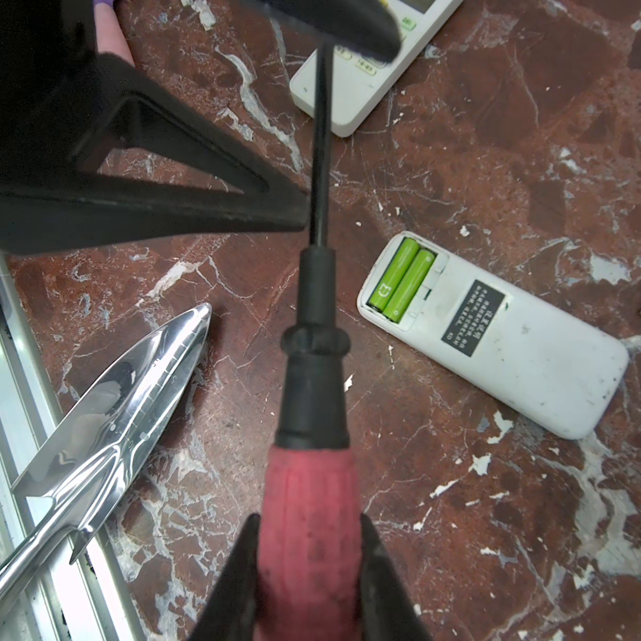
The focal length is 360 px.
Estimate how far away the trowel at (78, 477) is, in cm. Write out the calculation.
Actual size ≈ 6.1 cm
Opposite edges: (40, 449), (116, 505)
Size in the image = √((116 − 40)² + (505 − 449)²) = 94 px
Depth = focal length × actual size / size in the image = 360 × 6.1 / 94 = 23.4 cm
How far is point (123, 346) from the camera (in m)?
0.255
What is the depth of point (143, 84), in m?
0.114
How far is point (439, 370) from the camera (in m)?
0.211
